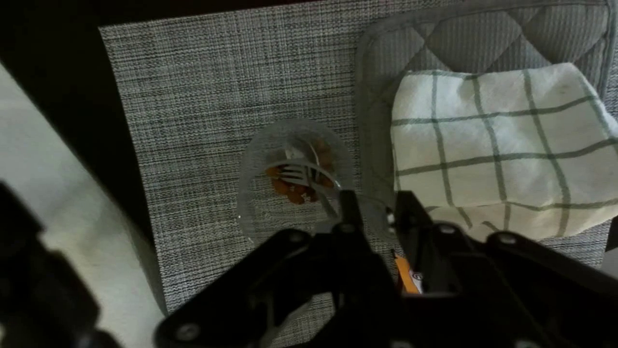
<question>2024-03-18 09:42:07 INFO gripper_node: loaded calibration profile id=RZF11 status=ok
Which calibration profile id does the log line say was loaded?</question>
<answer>RZF11</answer>
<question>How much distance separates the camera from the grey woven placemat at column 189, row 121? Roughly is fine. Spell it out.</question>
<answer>Three hundred nine millimetres.</answer>
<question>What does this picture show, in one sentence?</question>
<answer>It shows a downward view past a dark gripper of a woven mat with a clear container of brown pieces, a quilted pad and a checked cloth.</answer>
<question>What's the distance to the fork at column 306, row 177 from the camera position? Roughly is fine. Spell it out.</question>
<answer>Two hundred ninety-five millimetres.</answer>
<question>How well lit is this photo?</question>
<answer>It is dim, with very dark areas along the left side and the bottom.</answer>
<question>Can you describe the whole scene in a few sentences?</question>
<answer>A woven grey mat lies on a dark surface, with a clear round container holding small brown pieces and a fork on it. To the right, a white cloth with green checked lines rests on a quilted grey pad. Dark gripper parts reach in from the bottom, near a small orange item.</answer>
